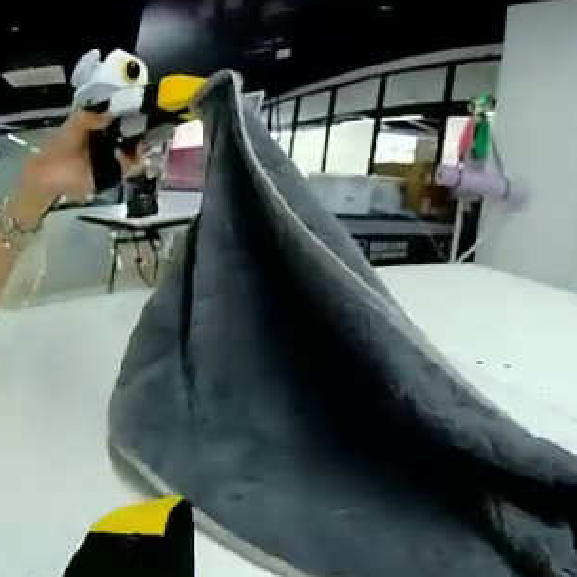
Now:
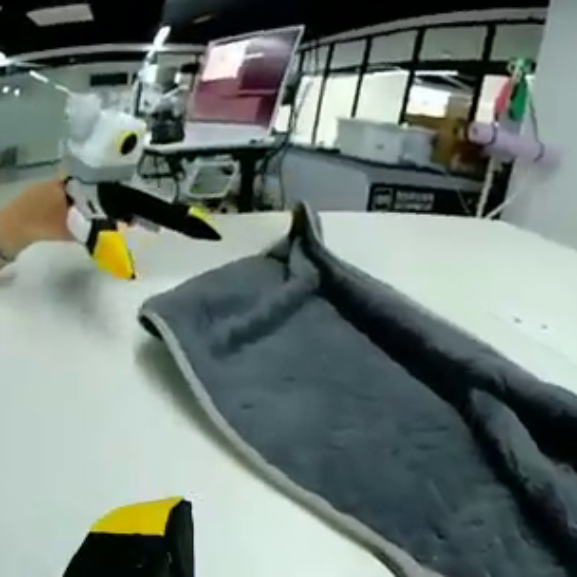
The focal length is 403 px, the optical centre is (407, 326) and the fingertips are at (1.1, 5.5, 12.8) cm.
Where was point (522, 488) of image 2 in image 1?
[509, 545]
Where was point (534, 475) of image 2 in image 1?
[519, 530]
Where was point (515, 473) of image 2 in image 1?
[501, 530]
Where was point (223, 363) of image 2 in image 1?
[206, 452]
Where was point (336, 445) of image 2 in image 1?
[328, 524]
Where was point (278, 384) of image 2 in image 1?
[262, 471]
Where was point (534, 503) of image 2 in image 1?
[521, 559]
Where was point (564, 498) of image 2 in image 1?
[549, 549]
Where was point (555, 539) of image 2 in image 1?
out of view
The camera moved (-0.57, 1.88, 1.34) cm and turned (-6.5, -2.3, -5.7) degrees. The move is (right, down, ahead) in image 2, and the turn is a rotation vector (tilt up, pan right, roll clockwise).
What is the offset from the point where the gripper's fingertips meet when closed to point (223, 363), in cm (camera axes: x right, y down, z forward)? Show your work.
In image 1: (206, 452)
Lens distortion: too large to triangulate
Depth by eye ≈ 24.8 cm
Right of the camera ≈ -12.3 cm
Down from the camera ≈ 2.5 cm
From the fingertips = (right, down, depth) - fingertips = (-12.3, 2.5, 24.8) - (1.1, 5.5, 12.8) = (-13.4, -3.0, 12.0) cm
Between the fingers? no
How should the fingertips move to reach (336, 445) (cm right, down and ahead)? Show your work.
In image 1: (328, 524)
Lens distortion: too large to triangulate
Depth by eye ≈ 21.4 cm
Right of the camera ≈ -3.9 cm
Down from the camera ≈ 6.6 cm
From the fingertips = (right, down, depth) - fingertips = (-3.9, 6.6, 21.4) - (1.1, 5.5, 12.8) = (-5.0, 1.1, 8.6) cm
Between the fingers? no
